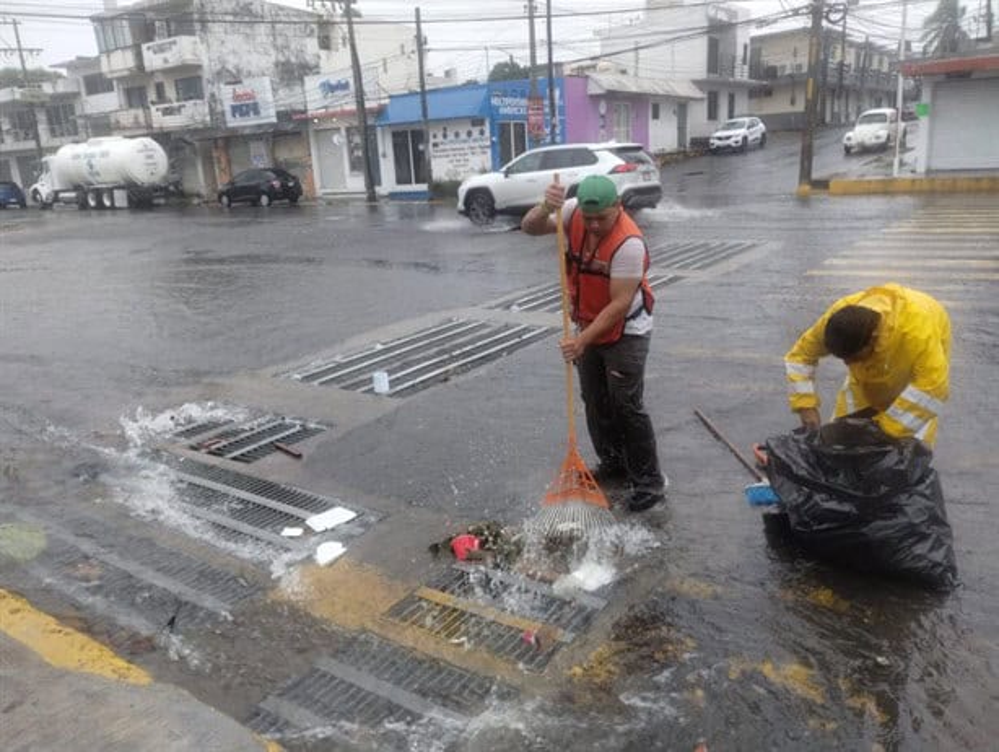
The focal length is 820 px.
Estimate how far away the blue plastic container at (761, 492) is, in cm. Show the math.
Edges: (744, 494), (776, 494)
Actual size ≈ 15.9 cm
Apparent size = 776 - 744 = 32 px
Distance = focal length × actual size / apparent size = 820 × 15.9 / 32 = 407.4 cm
